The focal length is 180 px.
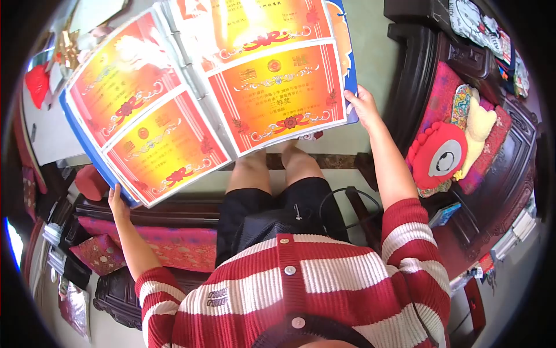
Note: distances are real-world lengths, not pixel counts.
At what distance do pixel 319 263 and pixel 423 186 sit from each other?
0.839 meters

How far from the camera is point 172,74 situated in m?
0.261

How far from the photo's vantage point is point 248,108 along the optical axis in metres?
0.375

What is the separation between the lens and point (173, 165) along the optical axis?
0.383 m

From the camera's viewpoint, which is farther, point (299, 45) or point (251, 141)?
point (251, 141)

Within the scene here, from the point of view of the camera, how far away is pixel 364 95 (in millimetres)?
361

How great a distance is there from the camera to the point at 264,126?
0.410 meters

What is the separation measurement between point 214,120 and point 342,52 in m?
0.328

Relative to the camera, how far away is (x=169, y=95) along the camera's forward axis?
28.1 cm

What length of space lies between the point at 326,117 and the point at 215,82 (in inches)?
10.76

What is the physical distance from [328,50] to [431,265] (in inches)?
17.17

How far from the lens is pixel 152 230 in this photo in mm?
744

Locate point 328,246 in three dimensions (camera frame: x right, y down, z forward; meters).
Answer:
(0.071, 0.098, 0.231)

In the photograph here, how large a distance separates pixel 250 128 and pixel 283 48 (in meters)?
0.200

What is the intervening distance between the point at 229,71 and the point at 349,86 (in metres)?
0.277

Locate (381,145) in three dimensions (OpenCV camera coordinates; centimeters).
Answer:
(23.4, -7.1, 35.0)

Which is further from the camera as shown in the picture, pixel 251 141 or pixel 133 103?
pixel 251 141

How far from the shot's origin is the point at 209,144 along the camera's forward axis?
0.383 m

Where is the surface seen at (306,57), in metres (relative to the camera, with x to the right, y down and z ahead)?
(0.061, -0.256, 0.316)

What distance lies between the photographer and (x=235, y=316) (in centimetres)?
15.4
